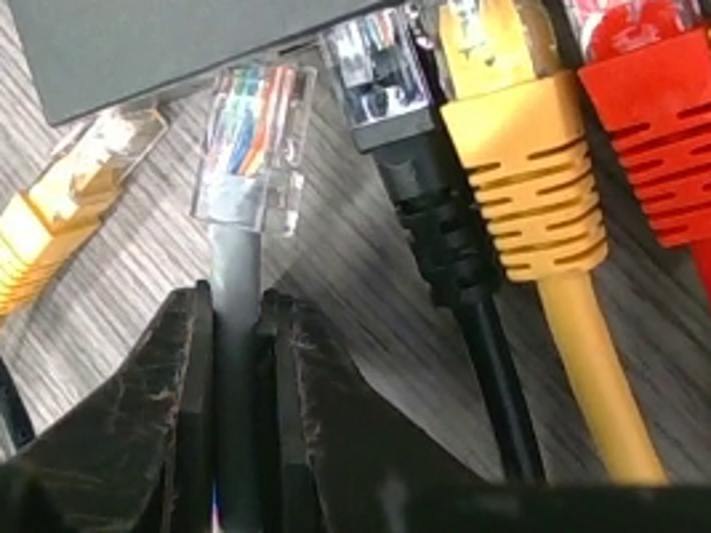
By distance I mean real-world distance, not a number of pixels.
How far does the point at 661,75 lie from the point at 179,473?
6.2 cm

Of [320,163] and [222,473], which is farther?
[320,163]

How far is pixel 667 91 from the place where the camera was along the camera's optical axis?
108 millimetres

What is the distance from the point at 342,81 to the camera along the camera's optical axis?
0.121m

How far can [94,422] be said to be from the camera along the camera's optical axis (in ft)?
0.310

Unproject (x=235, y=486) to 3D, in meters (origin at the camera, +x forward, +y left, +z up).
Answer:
(0.125, 0.014, -0.026)

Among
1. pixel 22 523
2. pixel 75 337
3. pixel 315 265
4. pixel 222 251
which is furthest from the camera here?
pixel 75 337

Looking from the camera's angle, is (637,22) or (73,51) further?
(73,51)

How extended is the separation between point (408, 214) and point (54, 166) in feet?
0.189

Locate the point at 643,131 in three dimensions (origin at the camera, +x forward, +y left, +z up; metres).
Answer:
(0.110, -0.030, 0.014)

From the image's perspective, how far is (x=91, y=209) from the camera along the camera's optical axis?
6.19 inches

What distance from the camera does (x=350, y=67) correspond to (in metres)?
0.120

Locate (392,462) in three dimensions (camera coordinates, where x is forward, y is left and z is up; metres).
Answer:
(0.087, -0.003, -0.016)

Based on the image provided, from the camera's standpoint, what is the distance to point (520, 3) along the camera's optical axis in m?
0.112

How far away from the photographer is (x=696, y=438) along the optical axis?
5.20 inches

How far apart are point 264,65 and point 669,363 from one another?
0.200 ft

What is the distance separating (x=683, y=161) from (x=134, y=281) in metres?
0.090

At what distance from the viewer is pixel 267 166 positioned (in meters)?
0.125

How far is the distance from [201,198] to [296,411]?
3.7 centimetres

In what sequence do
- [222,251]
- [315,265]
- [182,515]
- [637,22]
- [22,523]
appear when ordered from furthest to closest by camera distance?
[315,265] → [222,251] → [637,22] → [182,515] → [22,523]

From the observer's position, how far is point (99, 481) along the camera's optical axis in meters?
0.081
